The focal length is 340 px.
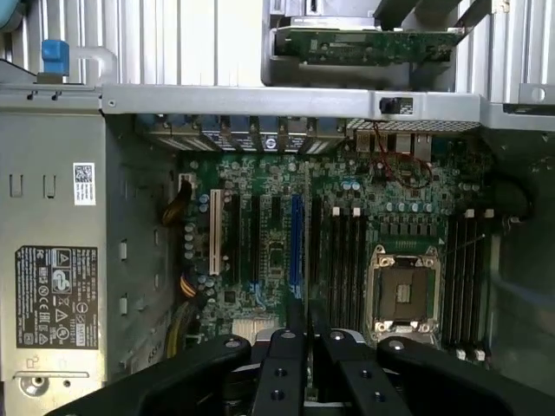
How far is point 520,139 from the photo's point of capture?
0.811 feet

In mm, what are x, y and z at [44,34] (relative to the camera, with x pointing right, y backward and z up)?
(-246, -358, 189)

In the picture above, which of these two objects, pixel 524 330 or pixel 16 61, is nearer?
pixel 524 330

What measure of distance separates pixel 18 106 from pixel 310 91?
0.554ft

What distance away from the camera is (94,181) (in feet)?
0.667

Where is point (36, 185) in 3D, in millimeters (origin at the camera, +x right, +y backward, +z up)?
(-143, -202, 16)

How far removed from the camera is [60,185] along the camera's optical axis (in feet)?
0.664

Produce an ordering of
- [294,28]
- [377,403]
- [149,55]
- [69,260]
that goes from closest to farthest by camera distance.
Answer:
[377,403], [69,260], [294,28], [149,55]

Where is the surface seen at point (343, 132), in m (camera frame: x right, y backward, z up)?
(0.047, -0.237, 0.056)

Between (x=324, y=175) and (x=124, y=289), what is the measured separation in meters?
0.214

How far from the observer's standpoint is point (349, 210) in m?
0.344

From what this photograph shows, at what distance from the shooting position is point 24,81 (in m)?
0.222

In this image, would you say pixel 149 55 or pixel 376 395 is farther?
pixel 149 55

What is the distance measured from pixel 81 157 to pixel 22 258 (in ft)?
0.234

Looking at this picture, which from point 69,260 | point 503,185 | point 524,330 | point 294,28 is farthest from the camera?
point 503,185

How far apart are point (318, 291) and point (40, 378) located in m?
0.240

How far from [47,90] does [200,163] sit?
0.530 feet

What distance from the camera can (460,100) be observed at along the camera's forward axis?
0.652ft

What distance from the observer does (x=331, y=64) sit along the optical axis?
0.351 meters

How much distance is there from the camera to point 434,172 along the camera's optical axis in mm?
353

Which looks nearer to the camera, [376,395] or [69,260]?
[376,395]

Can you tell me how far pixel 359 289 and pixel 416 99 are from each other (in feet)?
0.699

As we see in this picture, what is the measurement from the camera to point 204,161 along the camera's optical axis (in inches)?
13.68
